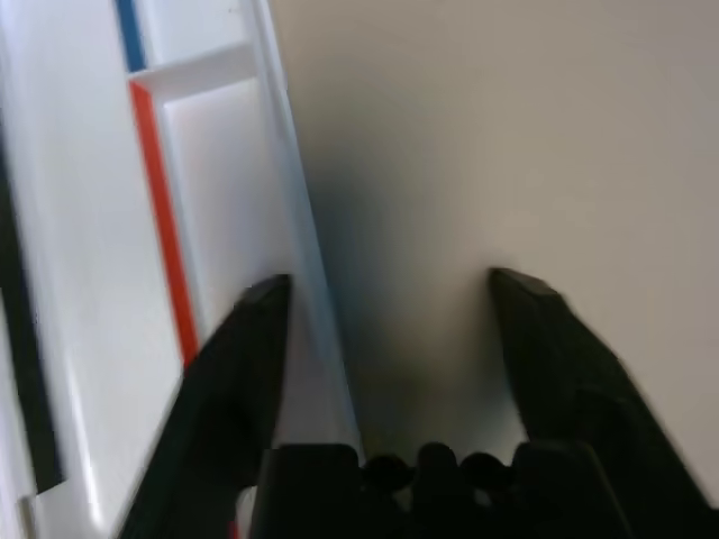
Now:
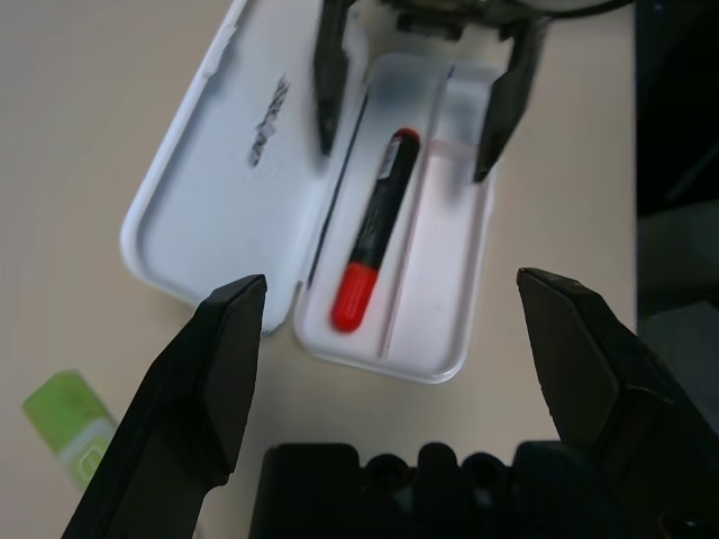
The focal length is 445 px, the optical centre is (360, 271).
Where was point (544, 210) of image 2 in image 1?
out of view
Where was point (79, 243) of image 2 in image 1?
out of view
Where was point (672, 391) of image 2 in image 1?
on the gripper
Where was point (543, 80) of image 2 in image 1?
out of view
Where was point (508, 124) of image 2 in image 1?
out of view
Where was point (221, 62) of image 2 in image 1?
out of view
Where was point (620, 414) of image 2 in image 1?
on the gripper
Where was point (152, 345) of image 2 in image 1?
out of view
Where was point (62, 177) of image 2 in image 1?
out of view
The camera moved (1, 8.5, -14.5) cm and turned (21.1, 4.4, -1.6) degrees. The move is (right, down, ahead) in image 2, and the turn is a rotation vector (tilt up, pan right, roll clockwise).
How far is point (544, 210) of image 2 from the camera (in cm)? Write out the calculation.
In image 1: out of view, so can't triangulate
Depth: about 25.8 cm
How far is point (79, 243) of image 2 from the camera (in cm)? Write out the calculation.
In image 1: out of view, so can't triangulate
Depth: about 25.0 cm
